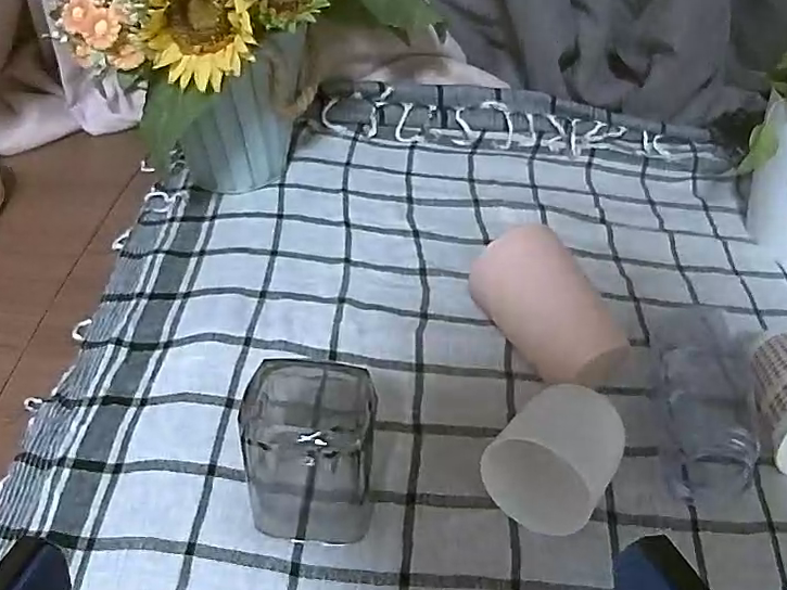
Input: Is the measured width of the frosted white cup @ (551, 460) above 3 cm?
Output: yes
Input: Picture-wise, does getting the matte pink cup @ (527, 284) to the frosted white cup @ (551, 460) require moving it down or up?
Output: down
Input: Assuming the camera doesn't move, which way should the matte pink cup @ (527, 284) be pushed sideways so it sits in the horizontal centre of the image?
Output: left
